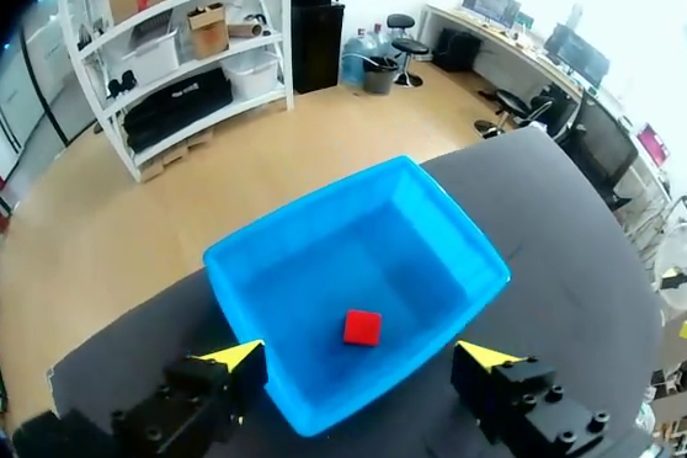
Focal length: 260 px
(1) i need the depth for the red cube at <363, 326>
(in cm)
Solution: 21.7 centimeters
(2) Width of the red cube at <363, 326> please. (in cm)
Solution: 3.2 centimeters
